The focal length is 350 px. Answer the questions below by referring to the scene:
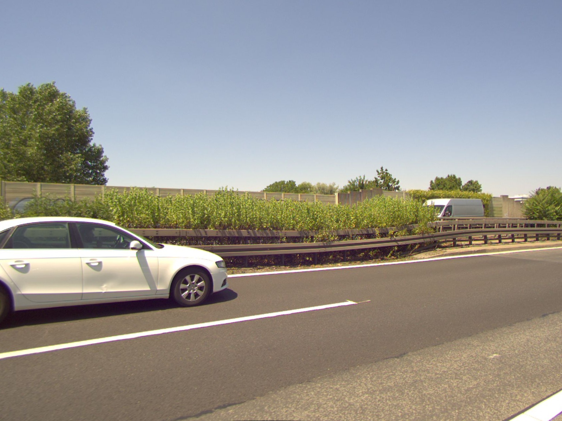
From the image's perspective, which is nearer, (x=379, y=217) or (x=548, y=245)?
(x=379, y=217)

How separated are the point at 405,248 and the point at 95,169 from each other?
34.3m

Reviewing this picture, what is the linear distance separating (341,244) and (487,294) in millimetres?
5635

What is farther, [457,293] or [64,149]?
[64,149]

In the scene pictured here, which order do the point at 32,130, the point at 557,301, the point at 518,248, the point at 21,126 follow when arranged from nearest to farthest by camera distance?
the point at 557,301, the point at 518,248, the point at 32,130, the point at 21,126

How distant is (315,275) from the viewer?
28.3 ft

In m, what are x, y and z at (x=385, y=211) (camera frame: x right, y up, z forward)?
(4.14, -0.04, 13.85)

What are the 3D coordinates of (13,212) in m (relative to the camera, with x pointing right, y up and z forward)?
(-5.94, -0.04, 7.49)

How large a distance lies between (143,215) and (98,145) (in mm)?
31896

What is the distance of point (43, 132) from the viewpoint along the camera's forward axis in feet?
98.4

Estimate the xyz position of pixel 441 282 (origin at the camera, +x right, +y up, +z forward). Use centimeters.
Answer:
(366, -158, 798)

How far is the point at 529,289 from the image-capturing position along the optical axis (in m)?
7.44

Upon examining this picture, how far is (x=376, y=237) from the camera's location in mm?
12946

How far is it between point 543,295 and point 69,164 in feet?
116

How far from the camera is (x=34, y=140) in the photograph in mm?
28126

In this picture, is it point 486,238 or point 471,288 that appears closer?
point 471,288

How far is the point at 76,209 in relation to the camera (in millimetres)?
8271

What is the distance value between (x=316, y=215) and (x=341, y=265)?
79.2 inches

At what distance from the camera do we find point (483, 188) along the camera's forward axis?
56127 millimetres

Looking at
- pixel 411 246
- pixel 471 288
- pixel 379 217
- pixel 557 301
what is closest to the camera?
pixel 557 301

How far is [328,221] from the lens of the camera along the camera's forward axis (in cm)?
1217

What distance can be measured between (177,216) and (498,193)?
203 ft

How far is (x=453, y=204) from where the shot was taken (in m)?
25.4
